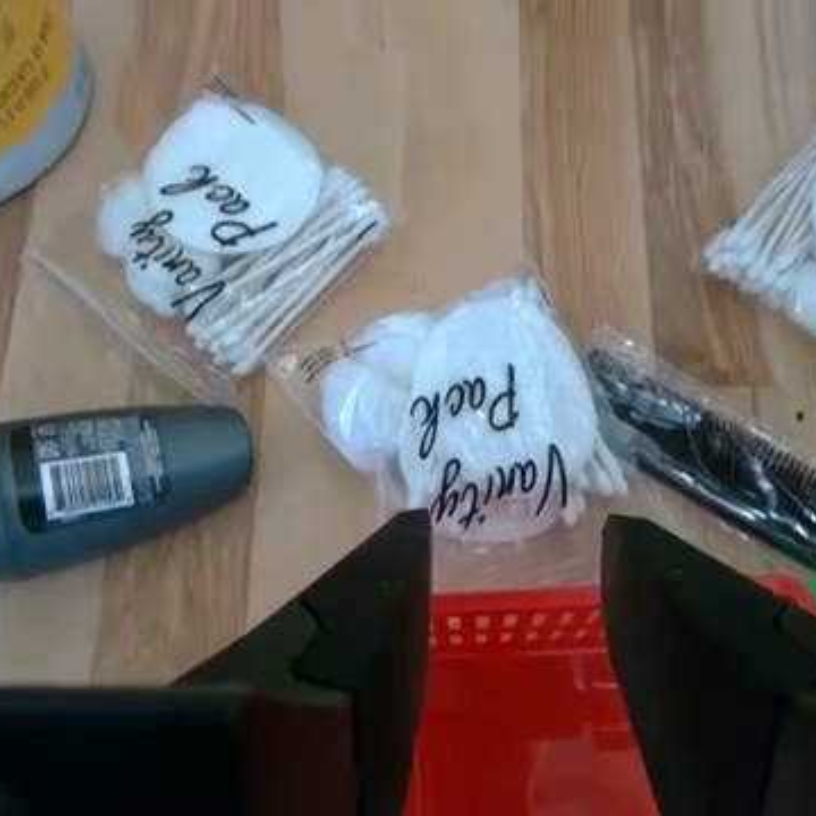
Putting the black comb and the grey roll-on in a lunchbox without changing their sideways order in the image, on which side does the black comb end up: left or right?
right
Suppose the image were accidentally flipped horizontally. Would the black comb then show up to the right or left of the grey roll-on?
left
